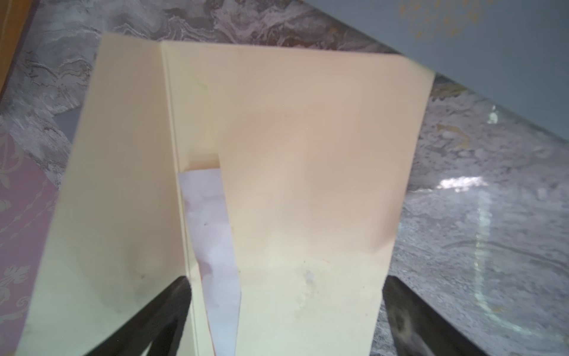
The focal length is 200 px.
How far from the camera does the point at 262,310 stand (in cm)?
12.9

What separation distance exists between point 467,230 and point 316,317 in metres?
0.11

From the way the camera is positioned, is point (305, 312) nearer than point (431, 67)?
No

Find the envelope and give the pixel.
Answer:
(308, 184)

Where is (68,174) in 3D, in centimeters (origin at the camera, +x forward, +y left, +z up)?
(7.0, 7.7, 0.0)

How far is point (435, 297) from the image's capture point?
13.7 cm

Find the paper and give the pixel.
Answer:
[212,233]

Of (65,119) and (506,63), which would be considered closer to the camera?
(506,63)

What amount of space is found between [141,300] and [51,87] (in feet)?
0.85

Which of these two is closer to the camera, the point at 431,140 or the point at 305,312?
the point at 431,140

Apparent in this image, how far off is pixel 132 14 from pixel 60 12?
0.08 m

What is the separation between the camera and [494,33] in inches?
2.76

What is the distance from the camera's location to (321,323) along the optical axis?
0.468 feet

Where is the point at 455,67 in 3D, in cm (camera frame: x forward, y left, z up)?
(7.8, -6.7, 3.9)

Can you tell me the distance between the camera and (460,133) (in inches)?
3.46

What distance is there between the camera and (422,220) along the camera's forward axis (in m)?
0.12

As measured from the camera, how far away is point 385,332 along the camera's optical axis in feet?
0.59

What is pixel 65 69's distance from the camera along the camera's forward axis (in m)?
0.19

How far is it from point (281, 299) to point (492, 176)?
0.424 ft
